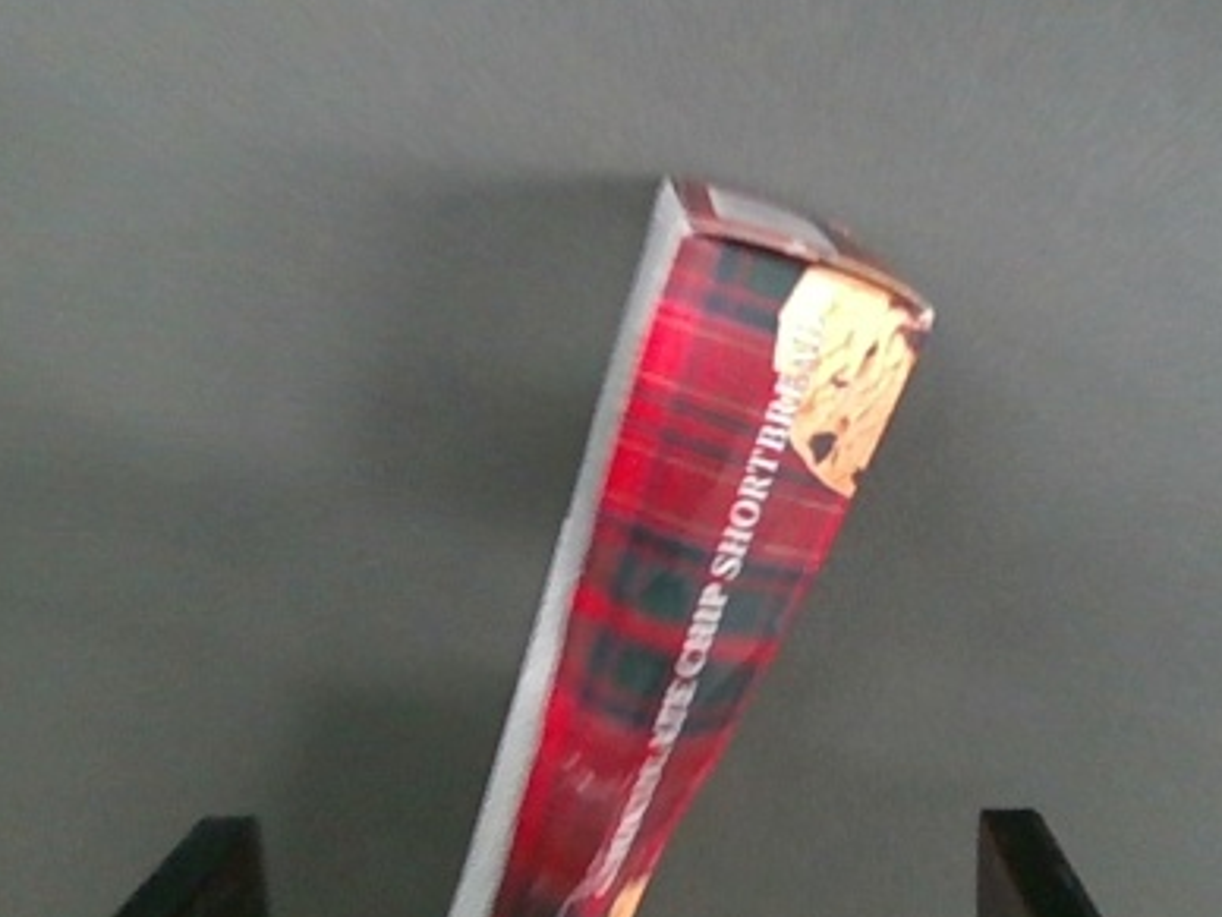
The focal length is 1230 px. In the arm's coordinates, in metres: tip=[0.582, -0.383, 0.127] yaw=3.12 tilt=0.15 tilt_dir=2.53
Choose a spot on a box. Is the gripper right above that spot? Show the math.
Box: pixel (710, 600)
Spot straight below the gripper: (596, 686)
Offset right in the image: about 0.019 m
Offset up in the image: about 0.015 m
Image right, in the arm's axes = (cos(yaw), sin(yaw)) = (cos(3.12), sin(3.12)) = (-1.000, 0.022)
Image up, in the arm's axes = (-sin(yaw), cos(yaw)) = (-0.022, -1.000)
Move = offset right * image right + offset up * image up = 0.019 * (-1.000, 0.022) + 0.015 * (-0.022, -1.000) = (-0.019, -0.015) m
Goal = tip + move = (0.582, -0.383) + (-0.019, -0.015) = (0.563, -0.398) m
Length of the move = sqrt((-0.019)^2 + (-0.015)^2) = 0.024 m
Lined up (within 0.02 m)? 0.024 >= 0.02, so no
